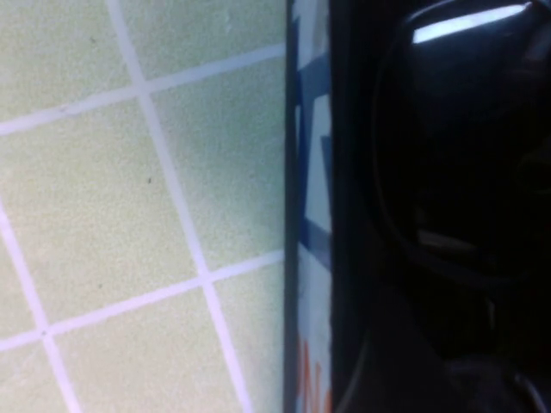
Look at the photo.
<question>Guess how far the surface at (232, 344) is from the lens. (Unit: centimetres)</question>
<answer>13.6 centimetres.</answer>
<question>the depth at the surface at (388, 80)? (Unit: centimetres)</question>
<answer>12.8 centimetres.</answer>
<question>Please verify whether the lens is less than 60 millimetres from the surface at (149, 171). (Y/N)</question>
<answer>N.</answer>
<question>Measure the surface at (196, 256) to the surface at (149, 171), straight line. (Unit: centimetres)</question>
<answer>2.4 centimetres.</answer>
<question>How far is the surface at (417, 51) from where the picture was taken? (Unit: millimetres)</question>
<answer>126 millimetres.</answer>
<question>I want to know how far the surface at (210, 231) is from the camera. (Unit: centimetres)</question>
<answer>13.2 centimetres.</answer>
